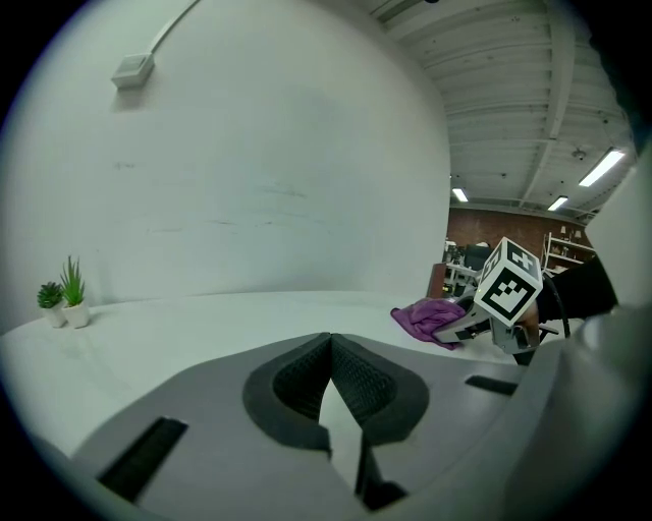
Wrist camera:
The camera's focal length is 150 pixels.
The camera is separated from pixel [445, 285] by 272.0 cm.
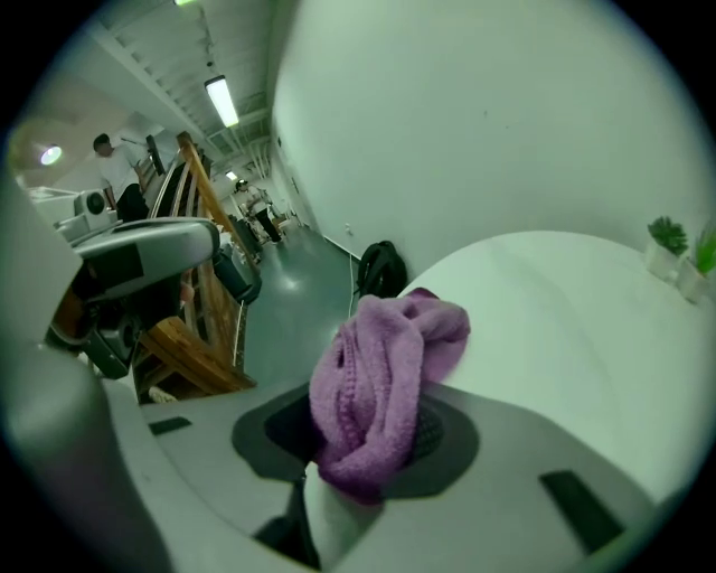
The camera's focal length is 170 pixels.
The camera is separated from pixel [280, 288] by 199.9 cm.
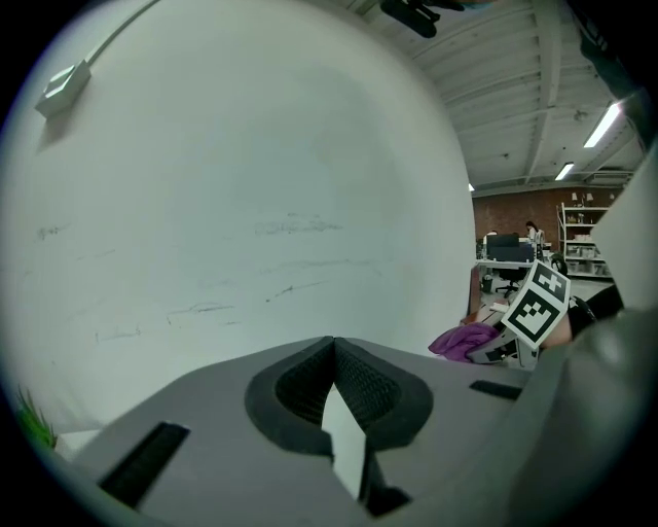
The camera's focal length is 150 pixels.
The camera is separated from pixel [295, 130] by 20.5 cm.
